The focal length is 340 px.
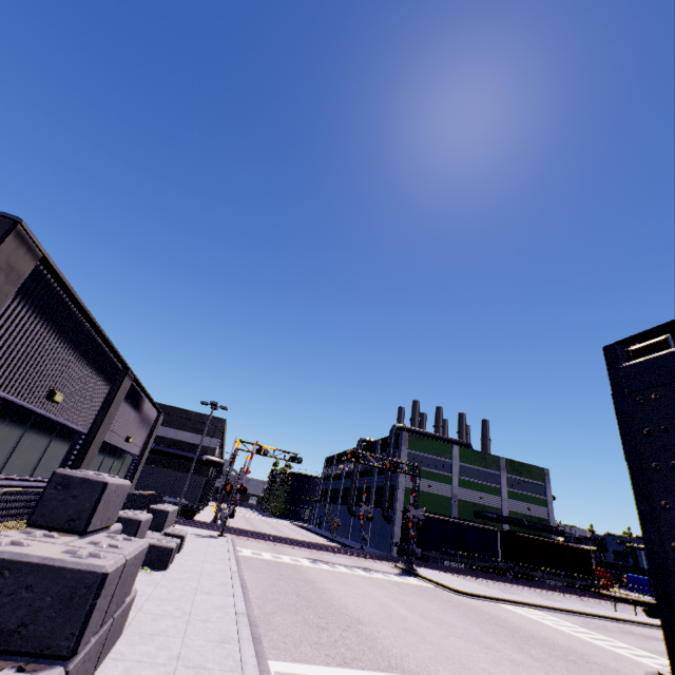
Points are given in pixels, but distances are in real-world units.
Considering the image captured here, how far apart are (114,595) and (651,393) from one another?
7243 mm

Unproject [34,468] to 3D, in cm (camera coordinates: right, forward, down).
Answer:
(-823, 916, 356)

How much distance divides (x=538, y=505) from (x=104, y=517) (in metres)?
58.0

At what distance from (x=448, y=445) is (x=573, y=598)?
1974 cm

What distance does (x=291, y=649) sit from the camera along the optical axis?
8812mm

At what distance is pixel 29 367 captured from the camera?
7.52 m

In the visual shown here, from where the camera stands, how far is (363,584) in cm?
1978

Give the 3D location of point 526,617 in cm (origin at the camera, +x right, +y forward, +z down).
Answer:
(1109, 1977, 1640)

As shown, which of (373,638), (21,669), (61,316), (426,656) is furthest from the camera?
(373,638)

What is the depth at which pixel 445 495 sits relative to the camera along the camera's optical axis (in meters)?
45.6

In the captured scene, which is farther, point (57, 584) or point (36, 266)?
point (36, 266)

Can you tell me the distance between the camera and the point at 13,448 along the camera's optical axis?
8031mm

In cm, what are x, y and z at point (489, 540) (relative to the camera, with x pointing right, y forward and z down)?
(1789, 3962, 2384)

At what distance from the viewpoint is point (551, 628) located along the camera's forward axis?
1812 cm

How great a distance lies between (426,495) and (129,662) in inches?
1747

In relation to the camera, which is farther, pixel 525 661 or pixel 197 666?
pixel 525 661

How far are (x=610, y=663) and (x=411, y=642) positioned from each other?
9133mm

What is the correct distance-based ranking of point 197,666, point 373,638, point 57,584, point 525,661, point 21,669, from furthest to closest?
point 525,661, point 373,638, point 197,666, point 57,584, point 21,669

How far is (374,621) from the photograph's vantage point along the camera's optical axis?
42.0 ft

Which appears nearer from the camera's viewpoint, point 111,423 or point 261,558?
point 111,423

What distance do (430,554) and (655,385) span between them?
1733 inches

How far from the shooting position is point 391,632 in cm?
1191

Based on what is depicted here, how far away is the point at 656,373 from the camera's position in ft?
4.06
